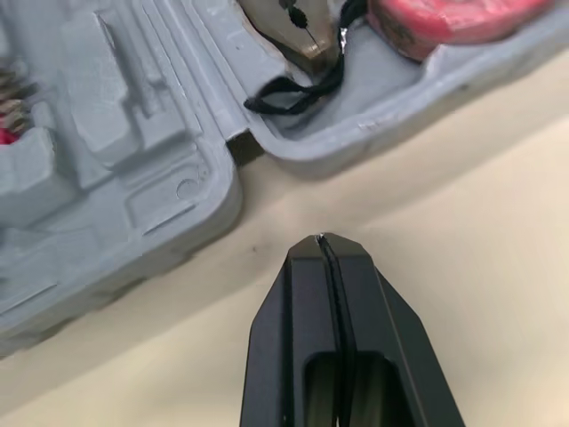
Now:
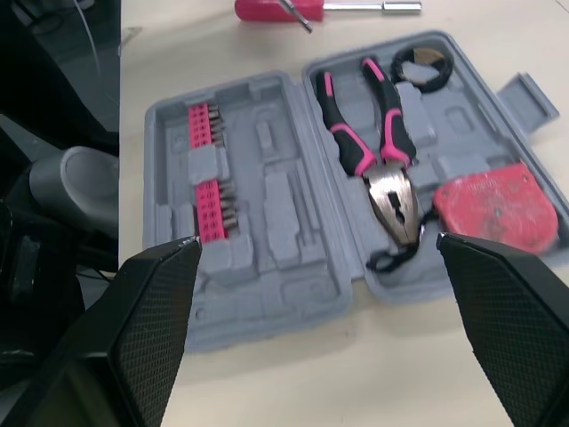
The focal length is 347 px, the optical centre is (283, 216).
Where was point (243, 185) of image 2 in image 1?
[43, 62]
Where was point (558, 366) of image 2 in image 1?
on the gripper
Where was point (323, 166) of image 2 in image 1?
out of view
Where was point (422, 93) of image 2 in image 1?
out of view
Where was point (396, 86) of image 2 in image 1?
out of view
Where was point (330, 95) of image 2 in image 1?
out of view
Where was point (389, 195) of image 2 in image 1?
out of view
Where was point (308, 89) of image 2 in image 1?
out of view
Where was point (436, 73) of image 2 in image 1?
out of view
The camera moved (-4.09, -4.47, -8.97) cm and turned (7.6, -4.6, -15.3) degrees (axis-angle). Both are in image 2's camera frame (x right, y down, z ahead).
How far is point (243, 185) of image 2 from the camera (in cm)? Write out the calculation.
Same point in image 1: (43, 62)
Lens distortion: small
Without the rotation = (43, 62) rotated by (-7.6, 4.6, 15.3) degrees = (131, 72)
Parallax in y = 72 - 185 = -113 px
Pixels from centre = 72 - 216 = -144 px
Depth = (focal length * move down - pixels from centre * move ahead) / parallax = (347 * (-4.47) - (-144) * (-8.97)) / (-113) = (-1551.09 - 1291.68) / (-113) = -2842.77 / (-113) = 25.2 cm
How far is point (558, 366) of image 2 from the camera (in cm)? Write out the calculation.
Same point in image 1: it moves with the camera, so can't triangulate
Depth ~ 5.7 cm
